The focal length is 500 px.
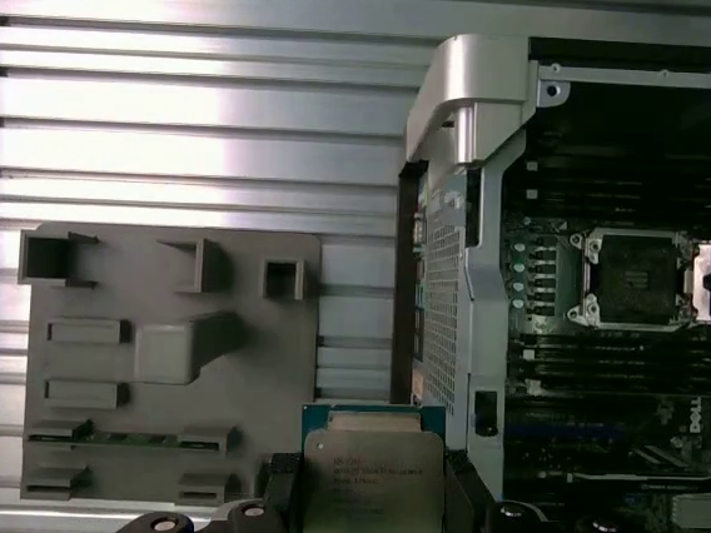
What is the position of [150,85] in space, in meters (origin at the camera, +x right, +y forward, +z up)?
(-0.160, 0.385, 0.142)

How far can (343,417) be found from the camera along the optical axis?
0.154 m

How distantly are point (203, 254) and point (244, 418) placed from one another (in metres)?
0.129

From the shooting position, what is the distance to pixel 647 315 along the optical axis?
0.373m

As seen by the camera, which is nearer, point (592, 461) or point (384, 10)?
point (592, 461)

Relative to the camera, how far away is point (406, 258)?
1.215 feet

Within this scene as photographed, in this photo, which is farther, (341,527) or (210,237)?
(210,237)

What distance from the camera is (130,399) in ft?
1.209

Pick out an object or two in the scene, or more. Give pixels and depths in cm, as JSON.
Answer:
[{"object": "cpu", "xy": [372, 486], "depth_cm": 14.8}]

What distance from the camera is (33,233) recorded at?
1.096ft

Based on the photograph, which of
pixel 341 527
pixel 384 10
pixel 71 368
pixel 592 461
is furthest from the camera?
pixel 384 10

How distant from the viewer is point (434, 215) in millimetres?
313

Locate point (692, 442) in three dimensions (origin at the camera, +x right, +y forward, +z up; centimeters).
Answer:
(25.4, 37.4, -13.2)

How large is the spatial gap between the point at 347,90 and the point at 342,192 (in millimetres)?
80

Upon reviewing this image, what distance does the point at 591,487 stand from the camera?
30.0 cm

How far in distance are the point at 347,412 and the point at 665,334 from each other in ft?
1.049

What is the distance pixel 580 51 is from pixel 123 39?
13.22 inches

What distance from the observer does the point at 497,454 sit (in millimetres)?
216
